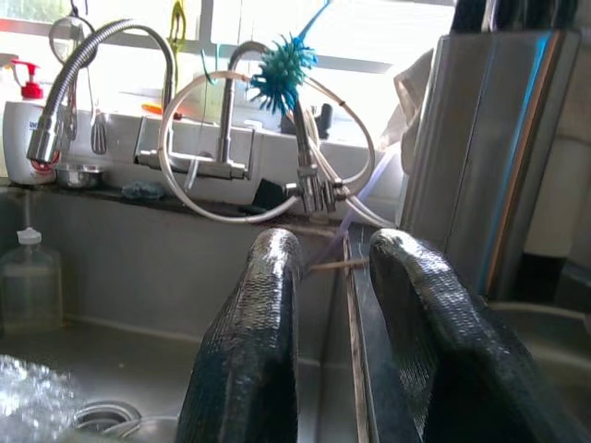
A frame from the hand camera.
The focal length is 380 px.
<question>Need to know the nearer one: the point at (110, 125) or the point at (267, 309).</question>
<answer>The point at (267, 309).</answer>
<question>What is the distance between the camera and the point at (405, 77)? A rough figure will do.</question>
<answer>46cm.</answer>
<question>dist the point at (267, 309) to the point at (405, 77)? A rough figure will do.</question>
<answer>46cm.</answer>
